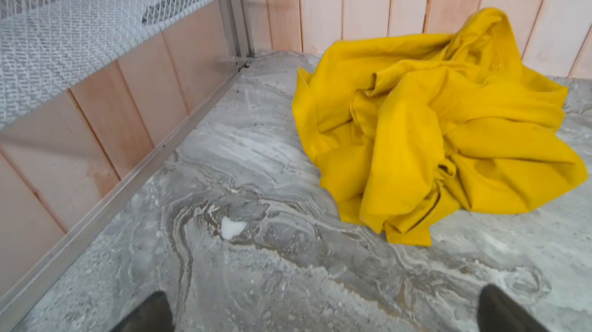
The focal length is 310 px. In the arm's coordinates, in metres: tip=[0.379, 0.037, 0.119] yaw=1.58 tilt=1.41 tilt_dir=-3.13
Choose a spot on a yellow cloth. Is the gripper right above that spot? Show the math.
Yellow cloth: pixel (430, 126)
Spot straight below the gripper: below the image
Offset right in the image ≈ 0.076 m
Offset up in the image ≈ 0.127 m
Image right, in the arm's axes = (cos(yaw), sin(yaw)) = (cos(1.58), sin(1.58)) = (-0.009, 1.000)
Image up, in the arm's axes = (-sin(yaw), cos(yaw)) = (-1.000, -0.009)
Move = offset right × image right + offset up × image up = 0.076 × (-0.009, 1.000) + 0.127 × (-1.000, -0.009) = (-0.128, 0.075) m
Goal = tip + move = (0.379, 0.037) + (-0.128, 0.075) = (0.251, 0.112) m
Distance to move = √((-0.128)² + 0.075²) = 0.148 m
Lined up (within 0.02 m)? 0.148 ≥ 0.02, so no
